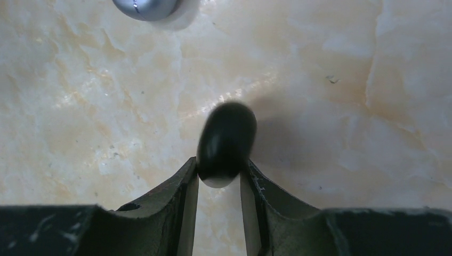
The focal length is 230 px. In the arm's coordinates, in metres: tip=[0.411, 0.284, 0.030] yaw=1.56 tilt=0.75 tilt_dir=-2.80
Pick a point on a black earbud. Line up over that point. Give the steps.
Black earbud: pixel (226, 141)
Spot straight below the gripper: (220, 161)
Offset right in the picture ≈ 0.011 m
Offset up in the picture ≈ 0.019 m
Picture right, in the arm's axes = (cos(yaw), sin(yaw)) = (cos(1.56), sin(1.56)) = (0.011, 1.000)
Picture up, in the arm's axes = (-sin(yaw), cos(yaw)) = (-1.000, 0.011)
Move = offset right · picture right + offset up · picture up = 0.011 · (0.011, 1.000) + 0.019 · (-1.000, 0.011) = (-0.019, 0.011) m
Goal = tip + move = (0.411, 0.284) + (-0.019, 0.011) = (0.392, 0.295) m
Distance to move = √((-0.019)² + 0.011²) = 0.022 m
Lined up to begin with (within 0.02 m)? 0.022 ≥ 0.02, so no
